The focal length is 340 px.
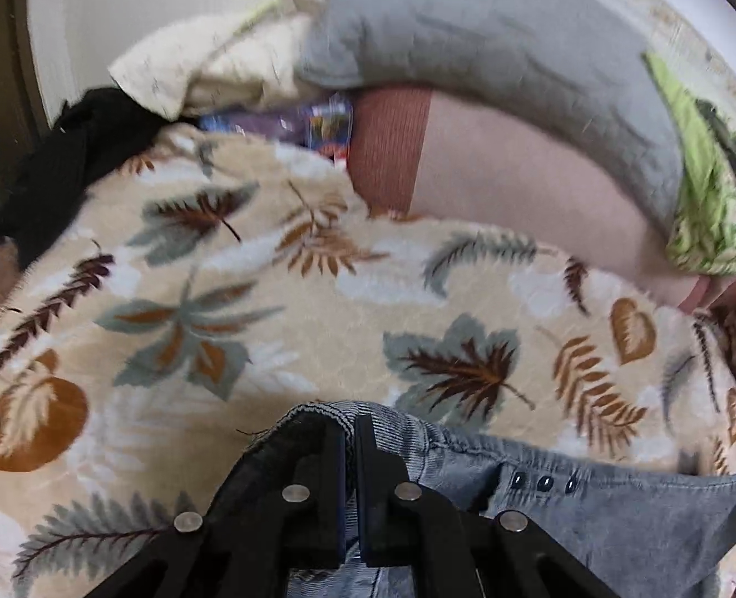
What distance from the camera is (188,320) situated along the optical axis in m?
0.272

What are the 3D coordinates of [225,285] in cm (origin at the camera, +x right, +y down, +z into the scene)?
(-13.4, -1.5, 30.2)

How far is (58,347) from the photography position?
198 millimetres

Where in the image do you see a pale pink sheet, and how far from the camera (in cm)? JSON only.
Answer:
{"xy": [529, 178], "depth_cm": 42.1}

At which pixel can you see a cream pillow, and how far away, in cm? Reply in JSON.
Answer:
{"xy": [201, 73], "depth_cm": 33.7}

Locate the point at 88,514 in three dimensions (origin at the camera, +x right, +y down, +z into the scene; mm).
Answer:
(-208, 154, 150)

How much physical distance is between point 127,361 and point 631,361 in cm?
58.7

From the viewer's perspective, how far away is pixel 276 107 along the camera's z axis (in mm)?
393

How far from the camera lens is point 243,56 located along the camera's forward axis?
0.341m

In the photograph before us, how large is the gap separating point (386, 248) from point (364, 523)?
35.1 cm

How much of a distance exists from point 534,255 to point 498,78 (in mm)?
252

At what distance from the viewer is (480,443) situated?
0.126 meters

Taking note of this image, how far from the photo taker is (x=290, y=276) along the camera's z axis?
33.5 centimetres

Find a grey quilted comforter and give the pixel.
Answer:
[485,34]

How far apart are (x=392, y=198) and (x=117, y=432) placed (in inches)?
16.65

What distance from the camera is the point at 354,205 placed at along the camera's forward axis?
44.6cm

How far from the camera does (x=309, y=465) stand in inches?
3.32

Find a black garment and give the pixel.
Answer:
(62, 178)

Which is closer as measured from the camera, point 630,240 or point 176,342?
point 176,342

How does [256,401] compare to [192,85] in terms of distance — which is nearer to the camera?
[256,401]

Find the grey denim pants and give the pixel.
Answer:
[624, 518]
